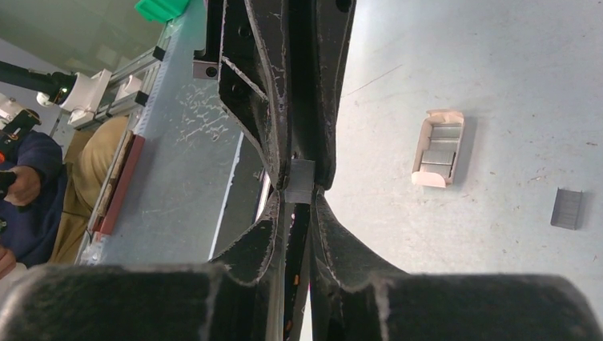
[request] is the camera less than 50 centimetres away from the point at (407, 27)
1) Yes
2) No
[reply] 1
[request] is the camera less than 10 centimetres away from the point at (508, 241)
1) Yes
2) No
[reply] 2
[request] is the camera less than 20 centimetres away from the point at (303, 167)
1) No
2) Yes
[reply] 2
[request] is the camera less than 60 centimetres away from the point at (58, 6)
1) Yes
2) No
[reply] 2
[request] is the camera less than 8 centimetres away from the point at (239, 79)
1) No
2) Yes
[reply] 1
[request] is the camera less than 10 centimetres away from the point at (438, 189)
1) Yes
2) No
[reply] 2
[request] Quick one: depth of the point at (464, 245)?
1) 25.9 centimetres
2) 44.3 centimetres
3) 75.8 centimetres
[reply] 1
